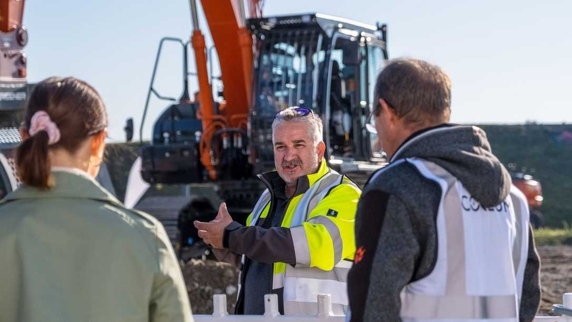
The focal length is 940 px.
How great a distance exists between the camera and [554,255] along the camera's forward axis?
17672 millimetres

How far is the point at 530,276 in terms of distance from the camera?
2996 mm

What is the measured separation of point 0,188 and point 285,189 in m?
3.56

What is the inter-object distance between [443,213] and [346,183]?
5.01 feet

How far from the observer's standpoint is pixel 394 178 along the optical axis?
262 cm

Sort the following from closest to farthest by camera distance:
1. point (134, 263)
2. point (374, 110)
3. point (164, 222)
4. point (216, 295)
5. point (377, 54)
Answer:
point (134, 263) → point (374, 110) → point (216, 295) → point (377, 54) → point (164, 222)

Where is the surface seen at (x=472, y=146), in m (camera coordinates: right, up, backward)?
(0.54, 0.04, -2.71)

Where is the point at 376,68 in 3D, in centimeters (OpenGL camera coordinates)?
(109, 111, -1127)

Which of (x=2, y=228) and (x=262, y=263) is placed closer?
(x=2, y=228)

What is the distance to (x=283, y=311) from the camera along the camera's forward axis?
12.9ft

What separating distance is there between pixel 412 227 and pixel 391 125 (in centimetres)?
35

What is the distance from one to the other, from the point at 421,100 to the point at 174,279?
2.92 ft

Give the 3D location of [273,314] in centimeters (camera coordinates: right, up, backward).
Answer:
(-5, -59, -359)

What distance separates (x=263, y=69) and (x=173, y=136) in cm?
187

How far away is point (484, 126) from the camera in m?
42.7

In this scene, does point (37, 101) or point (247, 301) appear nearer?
point (37, 101)

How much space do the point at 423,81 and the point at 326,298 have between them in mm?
1130

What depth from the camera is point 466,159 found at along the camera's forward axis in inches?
104

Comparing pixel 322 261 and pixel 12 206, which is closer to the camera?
pixel 12 206

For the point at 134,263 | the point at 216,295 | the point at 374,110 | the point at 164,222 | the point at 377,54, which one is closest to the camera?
the point at 134,263

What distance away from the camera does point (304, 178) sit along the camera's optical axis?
4160mm

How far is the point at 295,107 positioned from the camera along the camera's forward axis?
444 cm

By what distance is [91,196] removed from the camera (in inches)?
95.9
